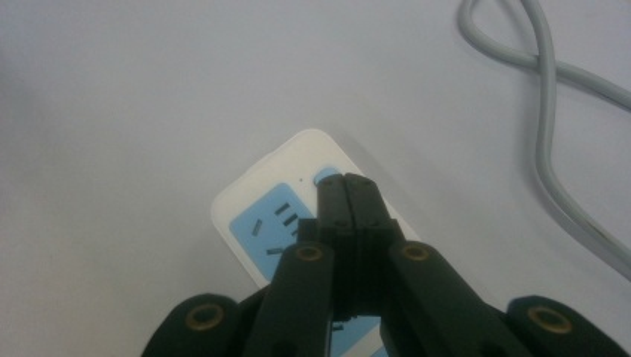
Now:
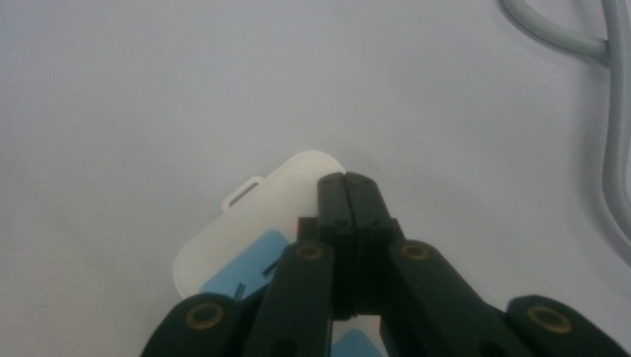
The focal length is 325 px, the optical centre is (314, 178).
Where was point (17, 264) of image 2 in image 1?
[92, 215]
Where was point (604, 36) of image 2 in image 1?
[536, 52]
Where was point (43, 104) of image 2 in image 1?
[116, 101]
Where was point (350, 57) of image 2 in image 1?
[344, 68]
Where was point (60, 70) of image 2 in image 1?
[129, 76]
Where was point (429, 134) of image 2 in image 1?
[403, 125]
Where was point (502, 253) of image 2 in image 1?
[460, 215]
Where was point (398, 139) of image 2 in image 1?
[379, 128]
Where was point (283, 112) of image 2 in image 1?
[292, 107]
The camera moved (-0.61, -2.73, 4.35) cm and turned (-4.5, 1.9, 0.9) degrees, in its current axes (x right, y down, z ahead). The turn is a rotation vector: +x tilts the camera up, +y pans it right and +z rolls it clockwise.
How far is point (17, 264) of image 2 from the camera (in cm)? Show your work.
Same point in image 1: (92, 215)
Lens distortion: small
Without the rotation = (92, 215) rotated by (4.5, -1.9, -0.9) degrees = (78, 194)
Parallax in y = 194 - 264 = -70 px
Pixels from centre = 194 - 178 = 16 px
Depth = (focal length · move down - pixels from centre · move ahead) / parallax = (325 · (-2.73) - 16 · 4.35) / (-70) = (-887.25 - 69.6) / (-70) = -956.85 / (-70) = 13.7 cm
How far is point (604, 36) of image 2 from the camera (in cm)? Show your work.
Same point in image 1: (536, 52)
Lens distortion: small
Without the rotation = (536, 52) rotated by (4.5, -1.9, -0.9) degrees = (526, 21)
Parallax in x = 526 - 604 = -78 px
Pixels from centre = 526 - 314 = 212 px
Depth = (focal length · move right - pixels from centre · move ahead) / parallax = (325 · (-0.61) - 212 · 4.35) / (-78) = (-198.25 - 922.2) / (-78) = -1120.45 / (-78) = 14.4 cm
